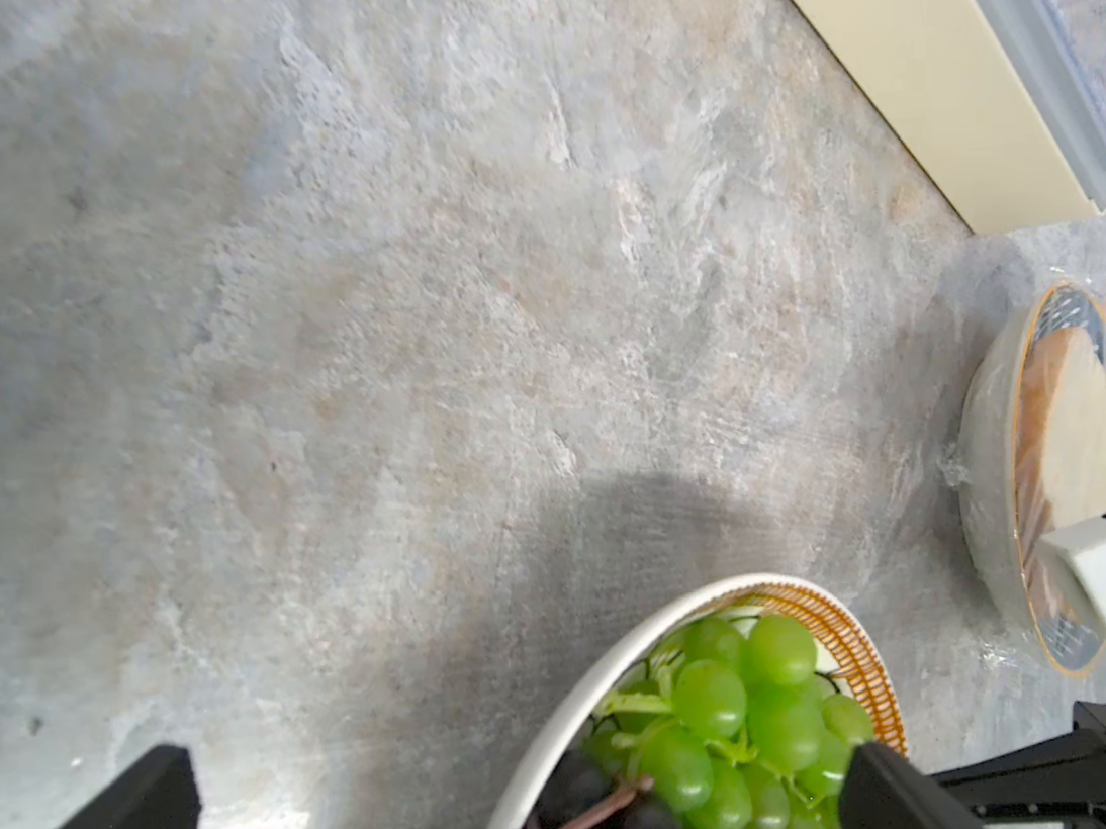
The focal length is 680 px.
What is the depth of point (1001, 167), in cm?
32.8
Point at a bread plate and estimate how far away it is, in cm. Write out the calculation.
Pixel: (985, 449)
Opposite edges: (1013, 626), (1081, 285)
Apparent size = sqrt((1081 - 1013)^2 + (626 - 285)^2) = 348 px
Real size ≈ 17.8 cm
Distance from the camera = focal length * real size / apparent size = 680 * 17.8 / 348 = 34.8 cm
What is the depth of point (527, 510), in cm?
19.3
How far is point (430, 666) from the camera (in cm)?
17.2
